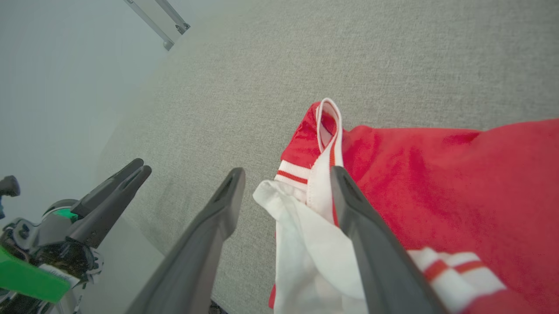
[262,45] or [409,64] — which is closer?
[409,64]

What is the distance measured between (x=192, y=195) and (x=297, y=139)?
0.155 metres

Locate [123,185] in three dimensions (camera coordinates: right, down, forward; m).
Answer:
(-0.156, 0.029, 0.214)

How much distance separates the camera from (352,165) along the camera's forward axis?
144mm

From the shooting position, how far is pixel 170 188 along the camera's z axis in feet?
0.915

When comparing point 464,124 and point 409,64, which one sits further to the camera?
point 409,64

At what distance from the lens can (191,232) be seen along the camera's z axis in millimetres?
71

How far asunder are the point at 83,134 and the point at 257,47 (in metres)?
0.883

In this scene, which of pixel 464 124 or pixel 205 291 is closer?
pixel 205 291

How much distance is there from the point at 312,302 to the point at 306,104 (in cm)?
16.2

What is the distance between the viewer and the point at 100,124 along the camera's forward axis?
2.791 feet

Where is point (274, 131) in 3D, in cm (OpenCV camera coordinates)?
(-0.4, -2.5, 21.9)

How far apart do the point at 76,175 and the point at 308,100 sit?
952mm

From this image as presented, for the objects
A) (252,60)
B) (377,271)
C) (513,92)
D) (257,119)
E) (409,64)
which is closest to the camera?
(377,271)

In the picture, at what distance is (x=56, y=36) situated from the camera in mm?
701

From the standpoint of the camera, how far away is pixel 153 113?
0.388 metres

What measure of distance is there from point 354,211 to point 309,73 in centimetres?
18.5

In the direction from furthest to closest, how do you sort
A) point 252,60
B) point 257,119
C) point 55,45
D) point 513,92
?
point 55,45
point 252,60
point 257,119
point 513,92

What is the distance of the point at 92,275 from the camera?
0.609 feet

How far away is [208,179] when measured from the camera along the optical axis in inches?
9.60

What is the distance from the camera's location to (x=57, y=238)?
0.165m

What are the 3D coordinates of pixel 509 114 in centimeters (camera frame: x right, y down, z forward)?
(14.7, -2.7, 13.0)

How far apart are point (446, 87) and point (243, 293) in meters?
0.232
